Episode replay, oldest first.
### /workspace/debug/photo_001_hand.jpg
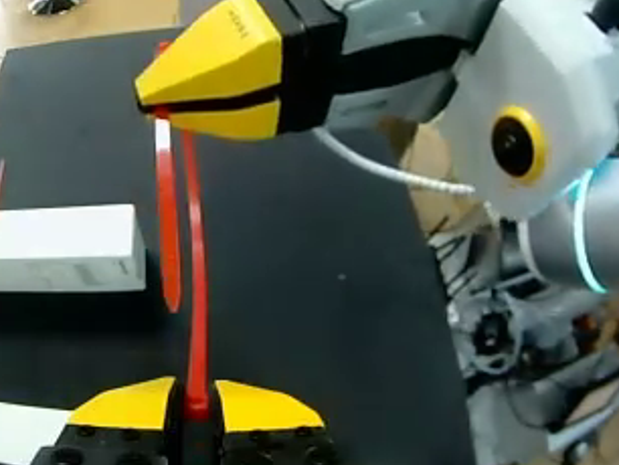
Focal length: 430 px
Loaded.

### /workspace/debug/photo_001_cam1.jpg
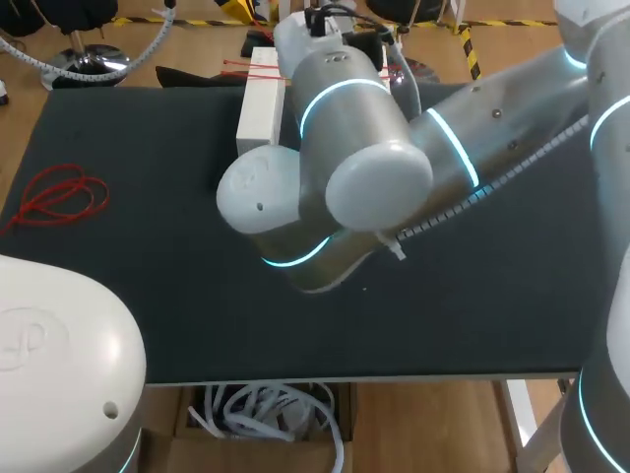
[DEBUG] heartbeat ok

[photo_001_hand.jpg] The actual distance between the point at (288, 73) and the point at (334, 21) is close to 2.4 cm.
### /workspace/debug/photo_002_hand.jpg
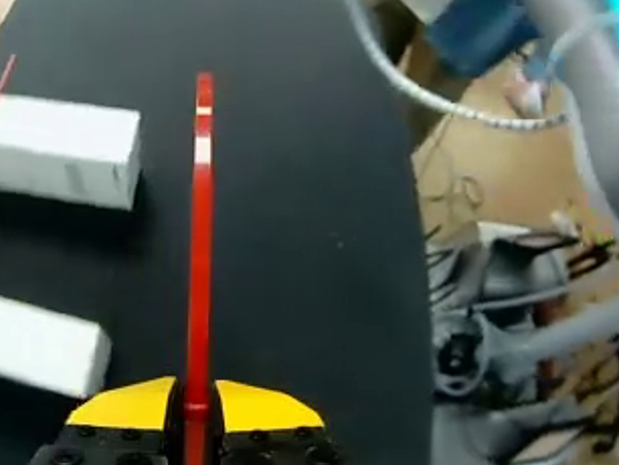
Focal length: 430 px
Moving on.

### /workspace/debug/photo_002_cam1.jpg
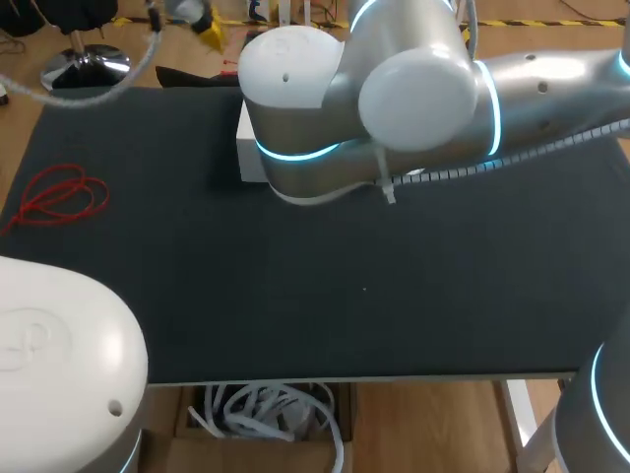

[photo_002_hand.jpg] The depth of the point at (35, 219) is 42.5 cm.
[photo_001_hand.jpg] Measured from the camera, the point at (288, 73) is 13.2 cm away.
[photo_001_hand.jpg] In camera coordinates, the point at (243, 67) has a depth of 12.2 cm.
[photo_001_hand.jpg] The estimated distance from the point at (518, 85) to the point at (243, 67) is 9.7 cm.
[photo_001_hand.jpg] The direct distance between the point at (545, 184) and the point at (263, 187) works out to 49.8 cm.
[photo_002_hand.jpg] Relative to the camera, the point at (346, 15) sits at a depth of 78.0 cm.
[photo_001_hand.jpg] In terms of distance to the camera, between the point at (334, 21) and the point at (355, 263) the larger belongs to the point at (355, 263).
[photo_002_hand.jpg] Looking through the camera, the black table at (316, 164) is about 59.4 cm away.
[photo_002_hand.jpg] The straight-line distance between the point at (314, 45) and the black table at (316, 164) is 25.7 cm.
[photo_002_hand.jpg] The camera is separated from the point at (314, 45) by 70.5 cm.
